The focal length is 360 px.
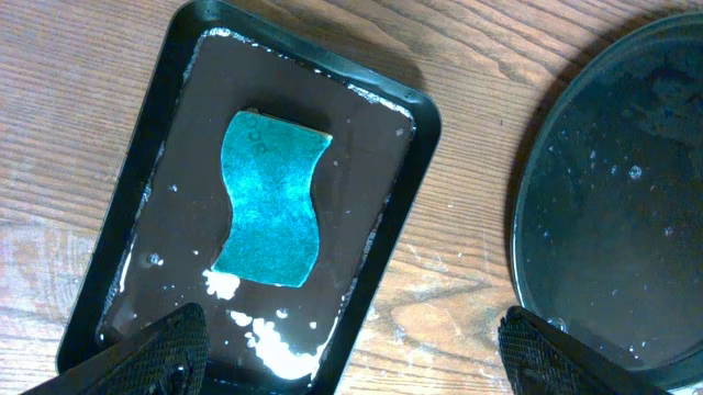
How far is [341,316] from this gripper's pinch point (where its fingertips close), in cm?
21.8

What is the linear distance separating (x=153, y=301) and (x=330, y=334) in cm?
14.2

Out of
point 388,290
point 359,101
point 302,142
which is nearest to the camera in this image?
point 302,142

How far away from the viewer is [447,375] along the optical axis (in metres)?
0.335

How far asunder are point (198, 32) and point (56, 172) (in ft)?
0.463

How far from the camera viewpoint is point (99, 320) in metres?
0.262

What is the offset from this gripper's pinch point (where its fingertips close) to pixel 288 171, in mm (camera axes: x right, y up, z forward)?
(-45, 53, 156)

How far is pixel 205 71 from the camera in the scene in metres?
0.255

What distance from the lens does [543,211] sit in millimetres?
319

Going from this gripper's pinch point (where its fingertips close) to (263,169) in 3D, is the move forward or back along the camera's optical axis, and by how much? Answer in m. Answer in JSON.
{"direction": "forward", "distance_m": 0.152}

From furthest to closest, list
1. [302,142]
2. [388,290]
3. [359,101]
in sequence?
[388,290]
[359,101]
[302,142]

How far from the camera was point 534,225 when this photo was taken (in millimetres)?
320

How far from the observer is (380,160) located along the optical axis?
28.8cm

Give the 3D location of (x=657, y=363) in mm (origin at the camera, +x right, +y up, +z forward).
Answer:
(315, -172, 368)

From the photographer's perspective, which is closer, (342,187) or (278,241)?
(278,241)

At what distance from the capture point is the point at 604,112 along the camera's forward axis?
0.316 meters

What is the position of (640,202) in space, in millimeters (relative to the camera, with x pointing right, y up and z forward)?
(274, -4, 338)

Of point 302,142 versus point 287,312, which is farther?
point 287,312

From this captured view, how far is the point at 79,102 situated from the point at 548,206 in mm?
381

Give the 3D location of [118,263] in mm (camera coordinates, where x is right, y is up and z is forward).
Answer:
(-172, -48, 258)

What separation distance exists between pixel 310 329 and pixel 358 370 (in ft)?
0.202

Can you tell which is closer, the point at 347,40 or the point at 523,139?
the point at 347,40

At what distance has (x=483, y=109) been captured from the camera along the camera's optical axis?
0.990ft

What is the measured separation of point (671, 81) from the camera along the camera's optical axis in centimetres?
32.4

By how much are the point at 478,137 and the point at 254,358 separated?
0.265 meters

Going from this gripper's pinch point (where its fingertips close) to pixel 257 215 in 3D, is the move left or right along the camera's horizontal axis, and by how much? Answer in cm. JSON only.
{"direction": "left", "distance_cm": 6.7}

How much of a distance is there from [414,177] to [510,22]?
15.7cm
